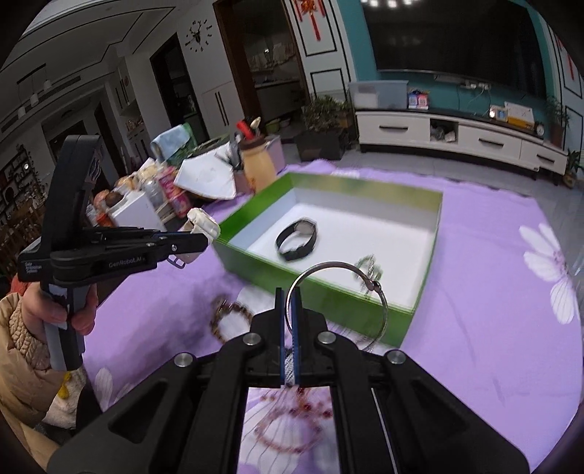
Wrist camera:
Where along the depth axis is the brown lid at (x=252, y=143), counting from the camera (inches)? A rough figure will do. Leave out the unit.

17

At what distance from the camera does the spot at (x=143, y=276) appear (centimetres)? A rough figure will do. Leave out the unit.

38

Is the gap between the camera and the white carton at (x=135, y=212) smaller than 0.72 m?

Yes.

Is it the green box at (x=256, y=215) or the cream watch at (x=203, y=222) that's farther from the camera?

green box

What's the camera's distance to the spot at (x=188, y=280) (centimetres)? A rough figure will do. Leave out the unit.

35

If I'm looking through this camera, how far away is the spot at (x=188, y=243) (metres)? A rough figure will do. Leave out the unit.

0.19

